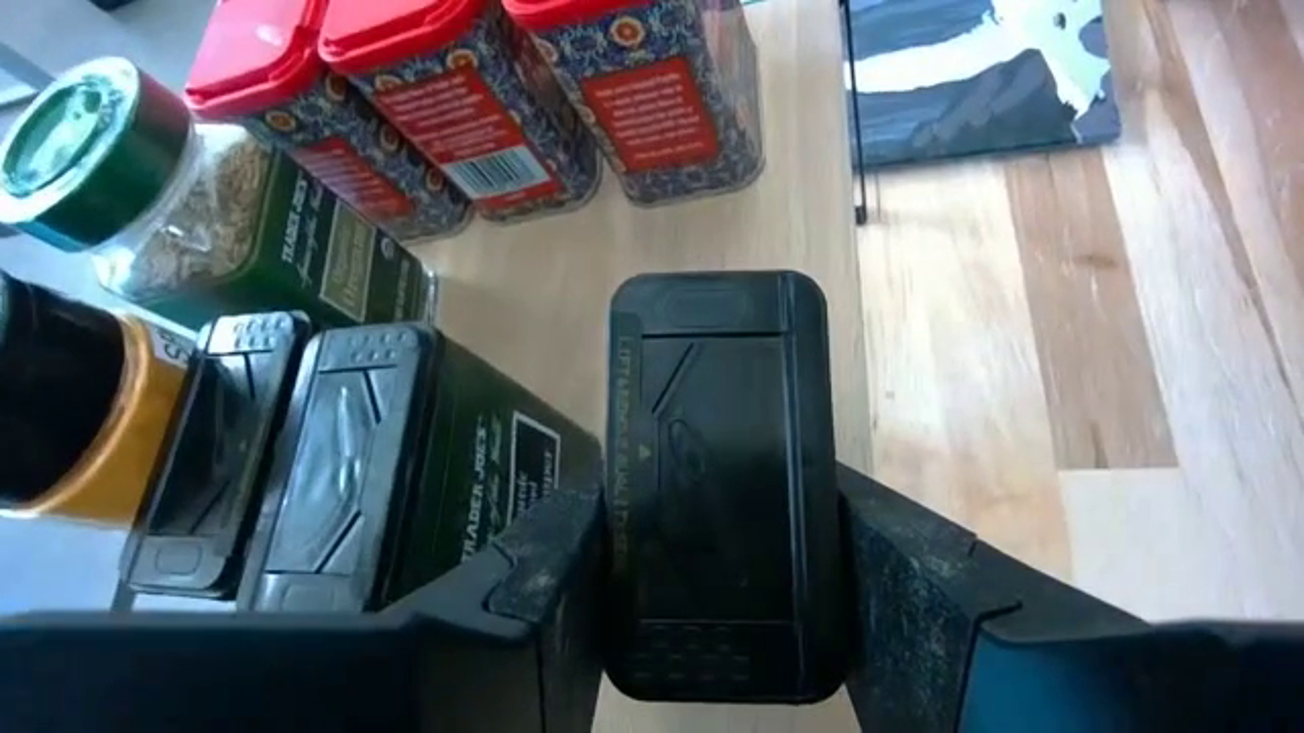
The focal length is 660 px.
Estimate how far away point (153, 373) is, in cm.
13.8
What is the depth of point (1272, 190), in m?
0.29
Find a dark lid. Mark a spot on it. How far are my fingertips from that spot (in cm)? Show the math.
Where the fingertips would meet: pixel (717, 487), depth ≈ 11.0 cm
Dark lid: pixel (184, 556), depth ≈ 12.1 cm
Forward = object depth - fingertip depth = 12.1 - 11.0 = 1.1 cm
Right of the fingertips ≈ -9.8 cm
Down from the fingertips ≈ 1.5 cm
Straight-line distance = √(forward² + right² + down²) = √(1.1² + (-9.8)² + 1.5²) = 10.0 cm
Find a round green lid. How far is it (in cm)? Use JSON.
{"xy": [92, 145], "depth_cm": 13.7}
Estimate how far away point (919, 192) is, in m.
0.35
